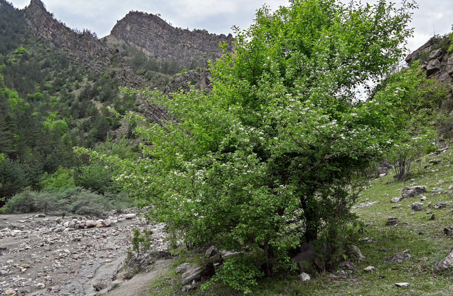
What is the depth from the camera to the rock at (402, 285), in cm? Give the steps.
Opposite edges: (395, 285), (409, 284)
Real span parallel to the image plane ≈ 28.7 cm
Span in the image = √((409 - 395)² + (285 - 284)²) = 14 px
Focal length ≈ 240 px
Depth = focal length × real span / span in the image = 240 × 28.7 / 14 = 492.0 cm
